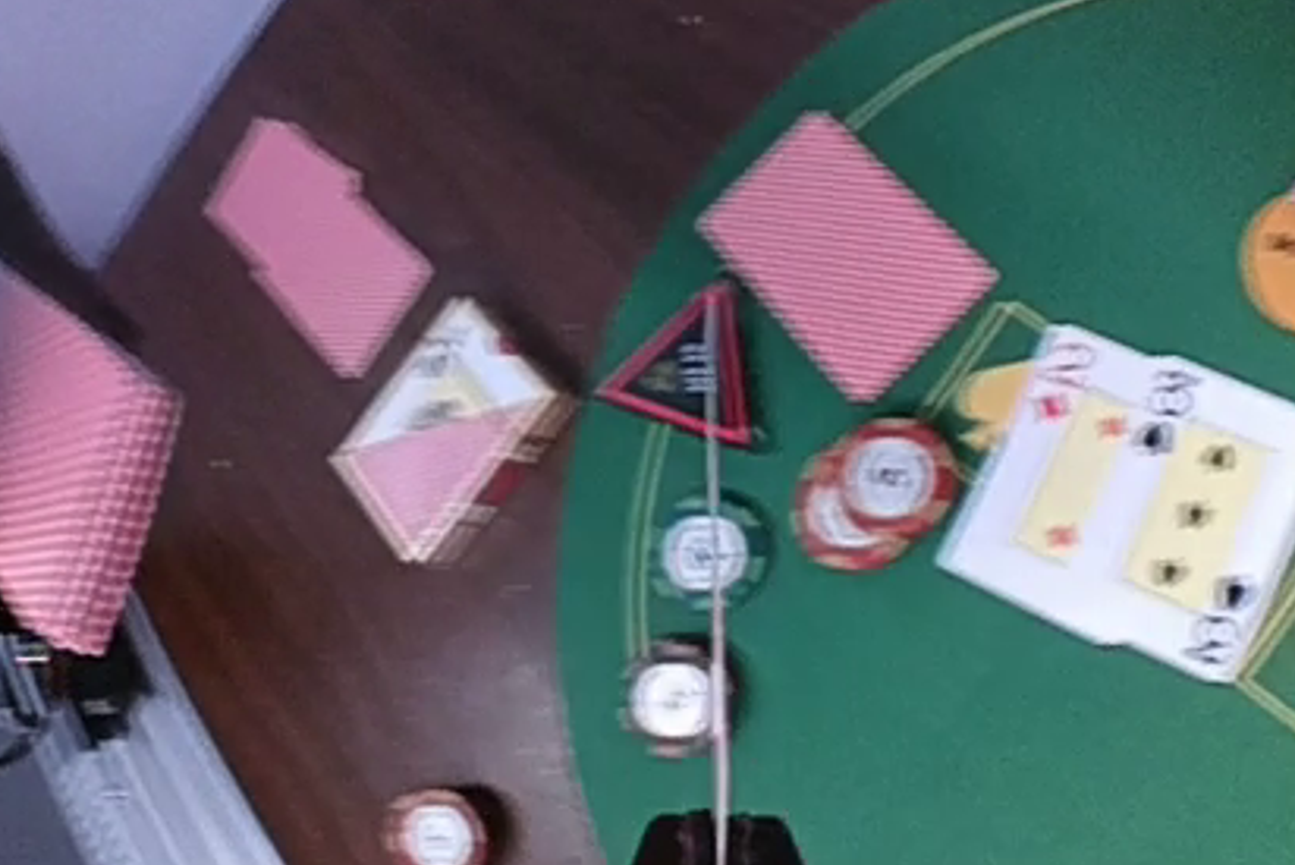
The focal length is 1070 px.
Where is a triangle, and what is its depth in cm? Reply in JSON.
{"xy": [658, 382], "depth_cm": 38.9}
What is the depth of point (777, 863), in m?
0.081
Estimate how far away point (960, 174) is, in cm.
37.1
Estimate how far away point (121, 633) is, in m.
0.500
